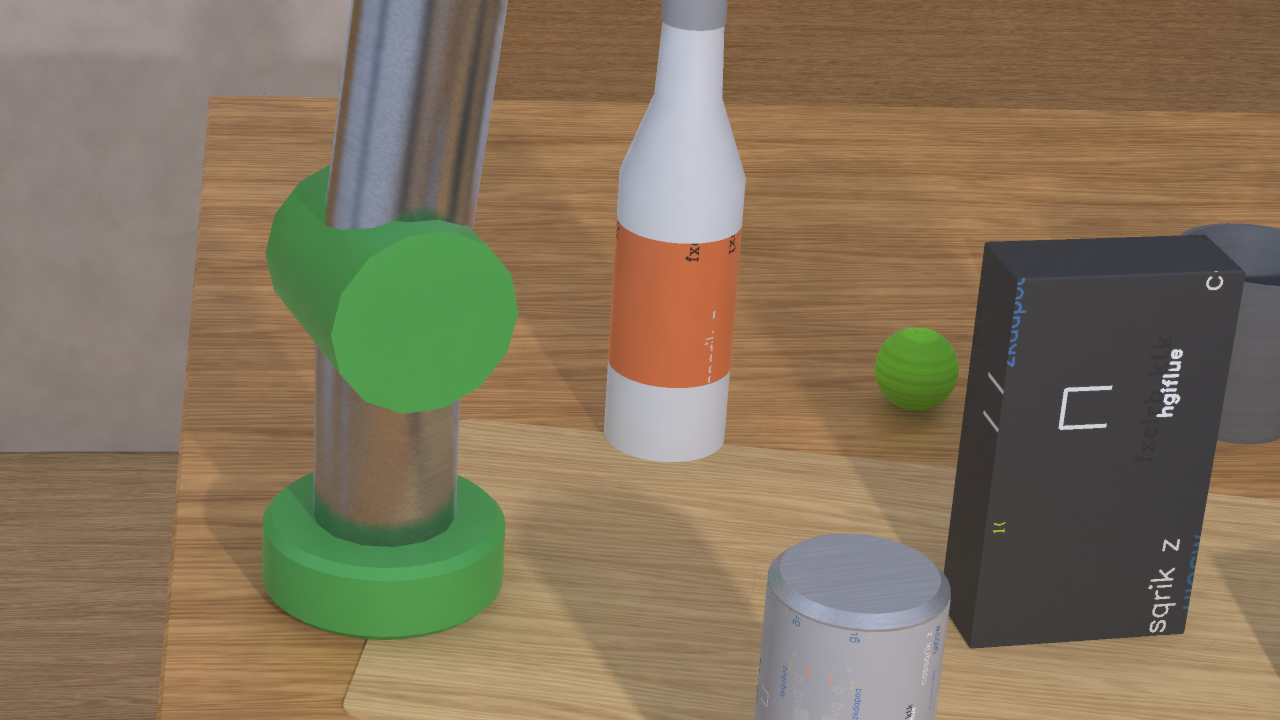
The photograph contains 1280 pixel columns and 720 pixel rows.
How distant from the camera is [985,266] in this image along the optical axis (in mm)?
1096

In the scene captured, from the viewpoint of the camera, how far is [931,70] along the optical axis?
3.992m

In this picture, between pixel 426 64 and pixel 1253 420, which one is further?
pixel 1253 420

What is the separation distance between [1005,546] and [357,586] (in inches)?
10.78

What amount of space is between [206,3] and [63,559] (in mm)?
547

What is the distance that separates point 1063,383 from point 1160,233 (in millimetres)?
533

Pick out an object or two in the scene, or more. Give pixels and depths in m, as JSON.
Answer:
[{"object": "bottle", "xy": [677, 252], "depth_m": 1.231}, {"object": "box", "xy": [1088, 437], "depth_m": 1.101}]

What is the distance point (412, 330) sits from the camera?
1.059 m

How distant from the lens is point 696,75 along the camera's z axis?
121.0 centimetres

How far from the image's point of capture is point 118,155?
2566 millimetres

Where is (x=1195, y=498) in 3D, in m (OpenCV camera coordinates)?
(0.238, 0.059, 1.127)

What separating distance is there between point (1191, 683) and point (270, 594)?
39.6cm

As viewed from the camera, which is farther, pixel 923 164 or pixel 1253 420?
pixel 923 164

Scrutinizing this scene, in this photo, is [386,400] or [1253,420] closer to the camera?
[386,400]

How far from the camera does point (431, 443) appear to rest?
3.618 ft

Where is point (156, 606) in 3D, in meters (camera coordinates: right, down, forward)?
(-0.448, 0.228, 2.437)

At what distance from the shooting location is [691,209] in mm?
1222

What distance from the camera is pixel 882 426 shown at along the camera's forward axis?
1331 millimetres
